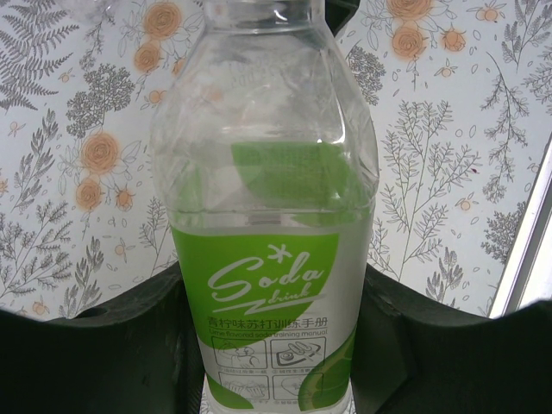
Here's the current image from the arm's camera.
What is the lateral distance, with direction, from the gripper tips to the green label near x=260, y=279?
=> left: 0.4 cm
